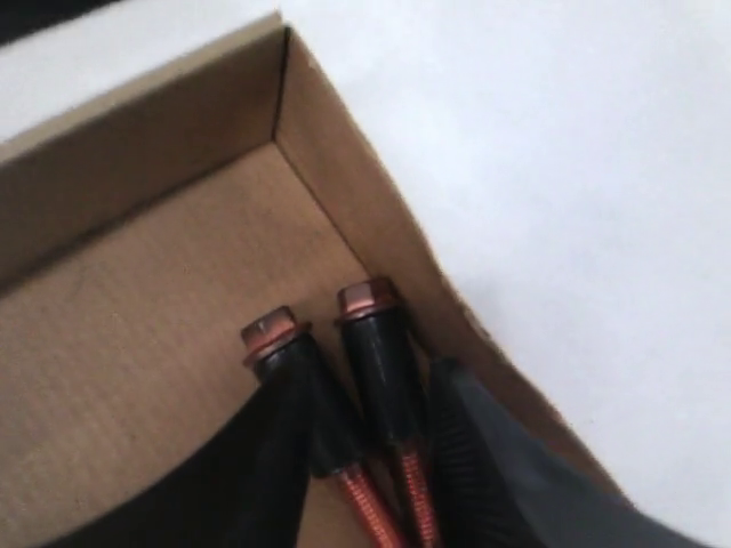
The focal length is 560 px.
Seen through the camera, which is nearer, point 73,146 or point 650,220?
point 73,146

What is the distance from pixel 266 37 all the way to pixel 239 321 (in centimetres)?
7.7

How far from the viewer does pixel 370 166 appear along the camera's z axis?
129 millimetres

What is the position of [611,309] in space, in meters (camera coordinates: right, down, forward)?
(0.082, 0.020, 0.189)

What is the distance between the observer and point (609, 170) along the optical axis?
0.205 metres

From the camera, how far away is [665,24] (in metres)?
0.232

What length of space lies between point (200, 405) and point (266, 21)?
9.8 centimetres

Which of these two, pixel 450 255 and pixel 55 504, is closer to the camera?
pixel 55 504

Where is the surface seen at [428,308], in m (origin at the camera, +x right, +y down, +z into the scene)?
(0.016, 0.015, 0.144)

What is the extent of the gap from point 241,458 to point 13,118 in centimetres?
13.1

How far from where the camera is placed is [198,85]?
12.4cm

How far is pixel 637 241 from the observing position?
0.655 feet

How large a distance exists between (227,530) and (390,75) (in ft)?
0.530

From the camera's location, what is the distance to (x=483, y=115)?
19.8 cm

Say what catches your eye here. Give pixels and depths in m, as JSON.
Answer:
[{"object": "box wall", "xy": [344, 194], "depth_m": 0.152}]

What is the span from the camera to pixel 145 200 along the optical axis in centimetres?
15.9

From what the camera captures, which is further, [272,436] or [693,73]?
[693,73]

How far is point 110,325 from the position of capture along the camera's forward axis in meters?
0.151
